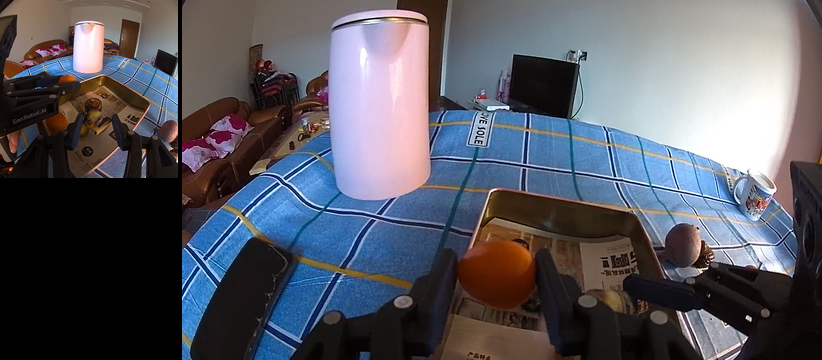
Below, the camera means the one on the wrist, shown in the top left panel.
How far from the camera would you say the paper-lined tray near [124, 87] is? (in centimetres) Number only. 19.0
How far from the camera would you say the spot at [143, 50] is? (in centimetres) Number only. 263.6
How far from the camera would you say the dark brown fruit near [93, 105] is? (in centimetres) Number only. 16.9
How far from the camera would you say the spot at [101, 93] is? (in centimetres) Number only. 23.0
How far from the camera would you say the spot at [125, 44] is? (in centimetres) Number only. 345.4
How far from the camera would you say the spot at [53, 55] is? (in centimetres) Number only. 205.0
Give me the range from the camera to the spot at [106, 85]. (in centimetres) Number only. 24.2
What depth would a depth sensor at the camera report for the spot at [76, 76]? (in centimetres) Number only. 31.4
